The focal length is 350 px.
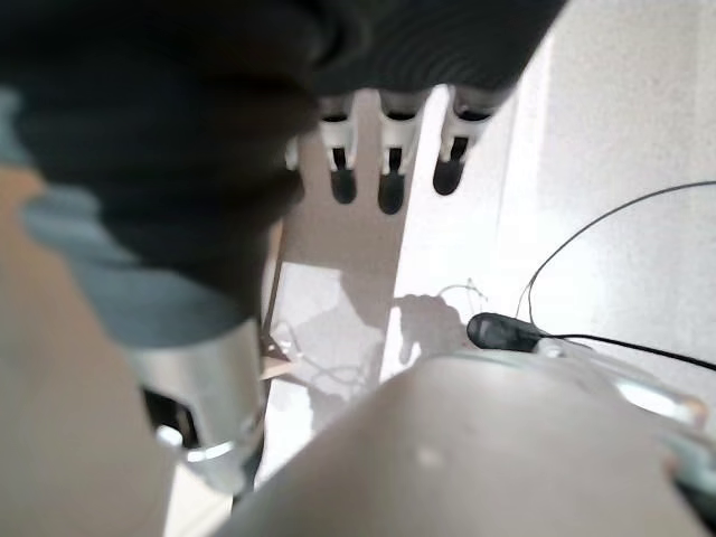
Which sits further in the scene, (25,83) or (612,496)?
(612,496)

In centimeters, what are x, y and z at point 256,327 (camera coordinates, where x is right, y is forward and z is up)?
(-1.9, 8.1, -1.0)

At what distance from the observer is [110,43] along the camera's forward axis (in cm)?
4.1

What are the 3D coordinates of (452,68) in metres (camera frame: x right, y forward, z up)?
(0.022, 0.070, 0.043)

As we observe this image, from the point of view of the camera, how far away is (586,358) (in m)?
0.367

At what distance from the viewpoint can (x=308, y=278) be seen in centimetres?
76.4

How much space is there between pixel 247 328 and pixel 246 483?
54 millimetres

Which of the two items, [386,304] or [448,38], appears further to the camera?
[386,304]

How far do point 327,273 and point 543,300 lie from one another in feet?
1.315

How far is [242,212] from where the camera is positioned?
6.0 centimetres

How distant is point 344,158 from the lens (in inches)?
6.29

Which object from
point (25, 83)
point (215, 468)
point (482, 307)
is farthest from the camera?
point (482, 307)

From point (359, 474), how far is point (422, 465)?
0.017 meters

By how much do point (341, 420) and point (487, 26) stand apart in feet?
0.346

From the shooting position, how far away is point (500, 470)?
9.6 cm

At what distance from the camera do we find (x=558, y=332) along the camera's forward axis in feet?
1.796

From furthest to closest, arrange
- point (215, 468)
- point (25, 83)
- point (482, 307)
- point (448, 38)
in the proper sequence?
point (482, 307), point (215, 468), point (448, 38), point (25, 83)

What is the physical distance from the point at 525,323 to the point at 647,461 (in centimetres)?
46.3

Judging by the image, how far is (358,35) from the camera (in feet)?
0.192

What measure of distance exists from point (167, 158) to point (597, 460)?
13.2cm

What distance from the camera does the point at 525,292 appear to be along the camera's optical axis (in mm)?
563

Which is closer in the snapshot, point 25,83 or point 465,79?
point 25,83

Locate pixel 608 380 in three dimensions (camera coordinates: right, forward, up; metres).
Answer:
(0.204, 0.271, -0.073)
